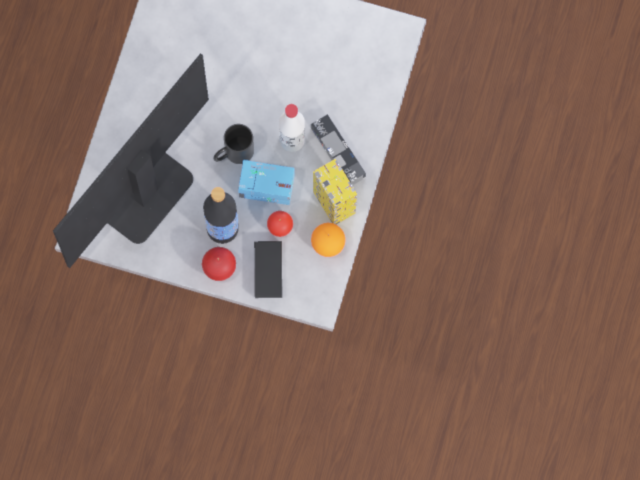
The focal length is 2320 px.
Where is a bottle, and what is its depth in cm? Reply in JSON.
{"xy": [291, 129], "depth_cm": 539.1}
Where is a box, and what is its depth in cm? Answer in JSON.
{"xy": [266, 182], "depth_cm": 544.4}
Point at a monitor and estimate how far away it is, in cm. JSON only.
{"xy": [138, 174], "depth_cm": 525.3}
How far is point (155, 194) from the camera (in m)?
5.501
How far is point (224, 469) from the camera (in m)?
6.274
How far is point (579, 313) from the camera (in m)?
6.390
